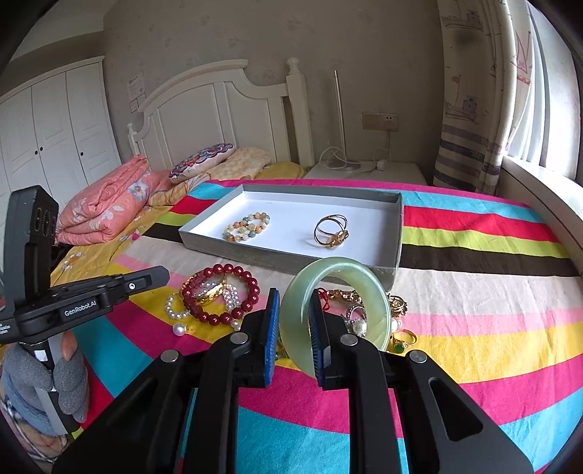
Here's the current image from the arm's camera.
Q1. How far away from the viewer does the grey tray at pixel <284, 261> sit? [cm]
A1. 23.3 cm

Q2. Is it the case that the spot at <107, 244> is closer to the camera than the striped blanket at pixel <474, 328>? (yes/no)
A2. no

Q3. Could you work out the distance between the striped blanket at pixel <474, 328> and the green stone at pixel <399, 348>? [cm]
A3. 8.2 cm

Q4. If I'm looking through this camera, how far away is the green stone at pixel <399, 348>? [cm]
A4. 14.5 cm

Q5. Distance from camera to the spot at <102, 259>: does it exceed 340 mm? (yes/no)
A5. yes

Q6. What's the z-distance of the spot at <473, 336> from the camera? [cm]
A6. 13.6 cm

